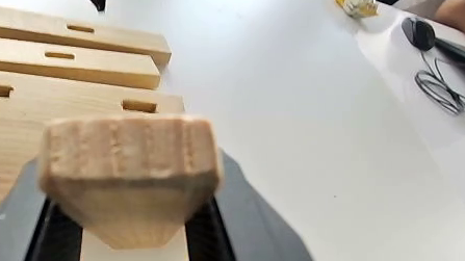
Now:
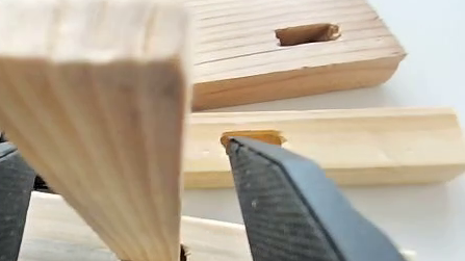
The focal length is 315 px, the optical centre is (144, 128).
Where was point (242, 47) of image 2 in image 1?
hidden
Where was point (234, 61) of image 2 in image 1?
hidden
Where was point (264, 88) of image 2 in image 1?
hidden
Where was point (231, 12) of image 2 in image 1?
hidden
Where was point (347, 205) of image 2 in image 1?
on the gripper
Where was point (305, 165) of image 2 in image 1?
on the gripper
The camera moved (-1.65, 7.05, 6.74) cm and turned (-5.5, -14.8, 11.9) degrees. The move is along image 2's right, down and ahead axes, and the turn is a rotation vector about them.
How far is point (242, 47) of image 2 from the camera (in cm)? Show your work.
Same point in image 1: hidden, so can't triangulate
Depth by eye ≈ 18.2 cm
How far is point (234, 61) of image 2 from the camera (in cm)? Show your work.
Same point in image 1: hidden, so can't triangulate
Depth by eye ≈ 17.7 cm
